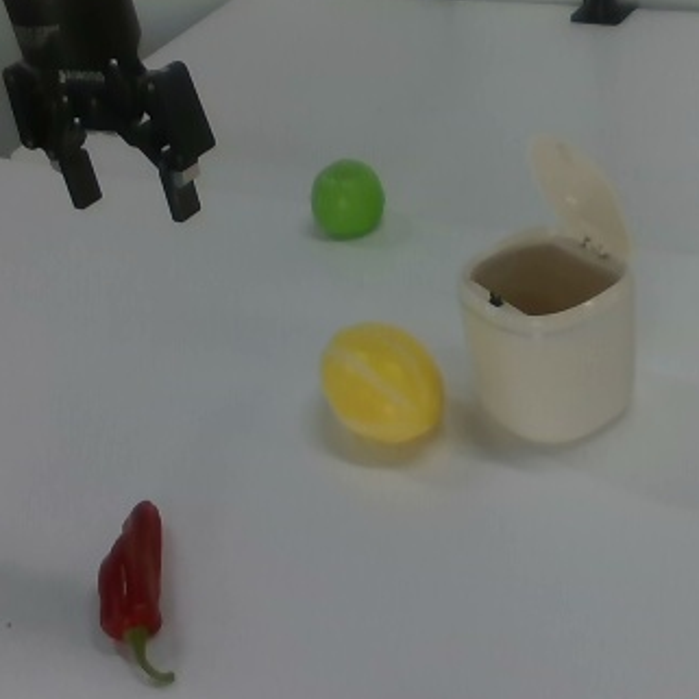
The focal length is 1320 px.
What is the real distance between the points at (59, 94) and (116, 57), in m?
0.055
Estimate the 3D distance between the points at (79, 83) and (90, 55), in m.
0.042
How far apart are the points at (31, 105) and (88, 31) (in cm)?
10.8
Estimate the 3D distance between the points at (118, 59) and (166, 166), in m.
0.072
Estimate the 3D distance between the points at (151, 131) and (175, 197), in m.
0.045
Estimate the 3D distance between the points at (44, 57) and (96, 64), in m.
0.031
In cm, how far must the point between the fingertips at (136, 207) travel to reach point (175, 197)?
5.3
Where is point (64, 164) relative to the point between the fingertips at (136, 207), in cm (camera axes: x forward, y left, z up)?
-0.1, 4.8, 2.9
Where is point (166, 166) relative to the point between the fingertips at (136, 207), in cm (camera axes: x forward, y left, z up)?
-5.7, -3.1, 2.3
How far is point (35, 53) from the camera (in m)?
0.803
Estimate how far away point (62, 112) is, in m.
0.848
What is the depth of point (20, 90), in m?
0.870
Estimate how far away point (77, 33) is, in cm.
79.3
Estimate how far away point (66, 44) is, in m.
0.795
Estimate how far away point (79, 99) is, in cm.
84.4
